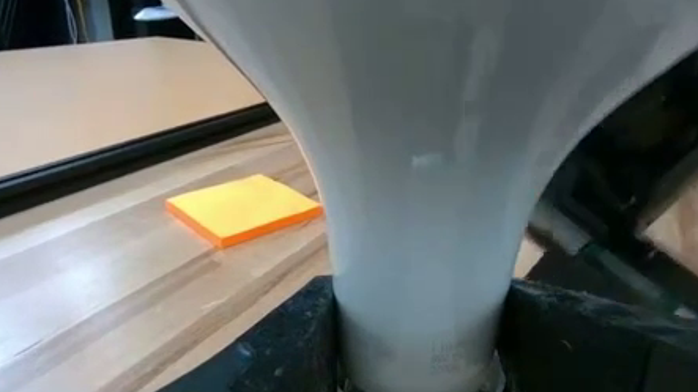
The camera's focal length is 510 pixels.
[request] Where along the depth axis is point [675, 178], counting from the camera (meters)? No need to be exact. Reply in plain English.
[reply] The distance from the camera to point [675, 178] is 0.14 m.
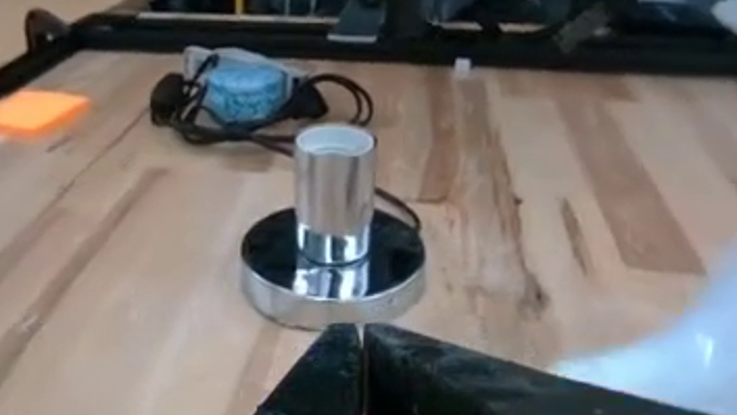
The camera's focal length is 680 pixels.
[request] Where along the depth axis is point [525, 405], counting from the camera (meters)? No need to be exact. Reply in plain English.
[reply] The distance from the camera to point [525, 405] is 0.07 m.
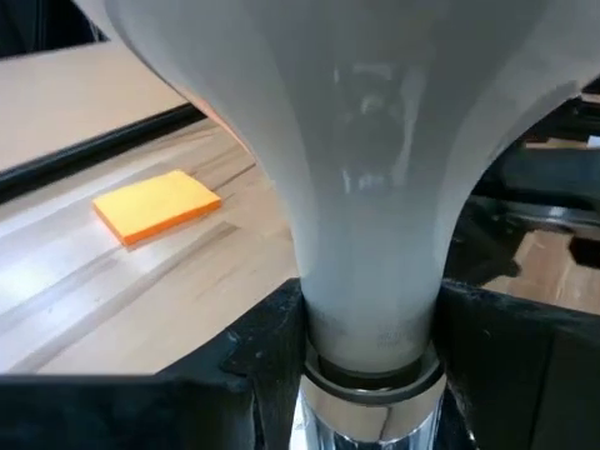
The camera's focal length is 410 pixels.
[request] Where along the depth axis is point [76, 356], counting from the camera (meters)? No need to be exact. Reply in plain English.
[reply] The distance from the camera to point [76, 356] is 0.20 m.
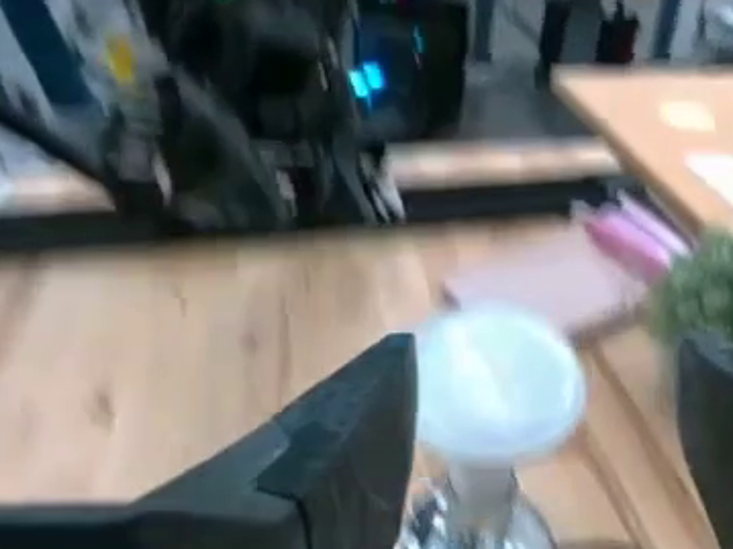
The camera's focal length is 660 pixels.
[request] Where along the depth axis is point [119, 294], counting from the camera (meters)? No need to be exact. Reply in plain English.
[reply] The distance from the camera to point [119, 294] is 0.63 m.
